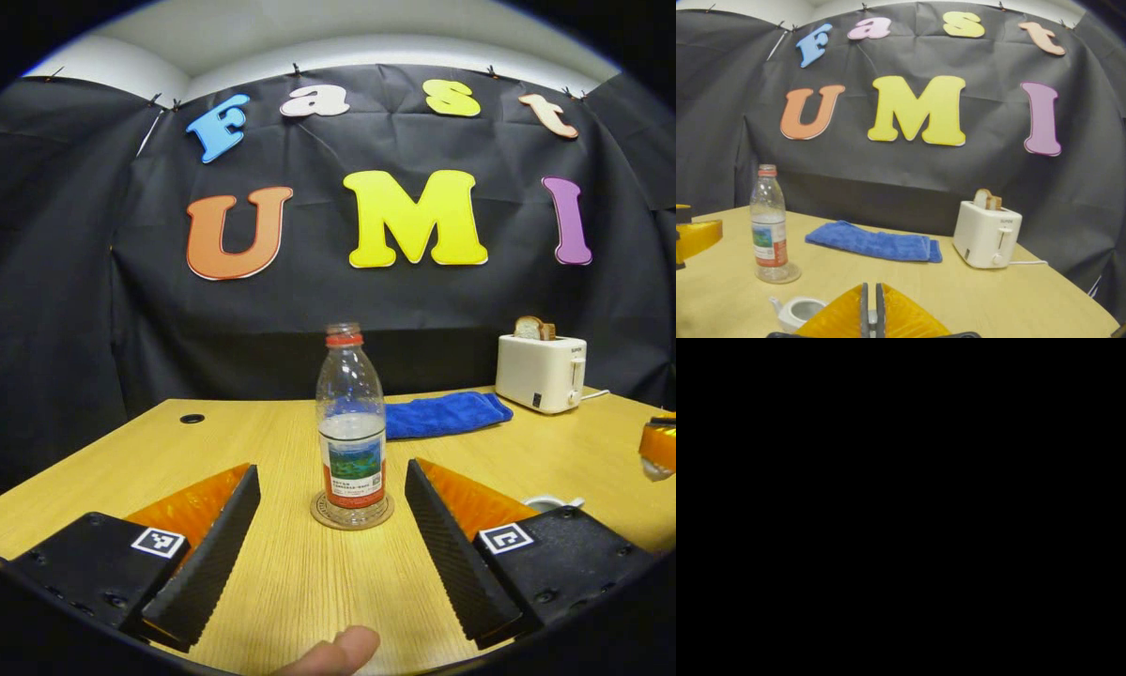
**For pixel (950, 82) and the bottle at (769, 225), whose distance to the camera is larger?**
Pixel (950, 82)

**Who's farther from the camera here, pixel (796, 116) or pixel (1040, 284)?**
Pixel (796, 116)

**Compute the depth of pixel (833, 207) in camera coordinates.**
82 cm

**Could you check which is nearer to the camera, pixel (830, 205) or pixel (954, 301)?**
Pixel (954, 301)

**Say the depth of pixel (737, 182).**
81 cm

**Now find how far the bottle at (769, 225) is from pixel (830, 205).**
55 cm

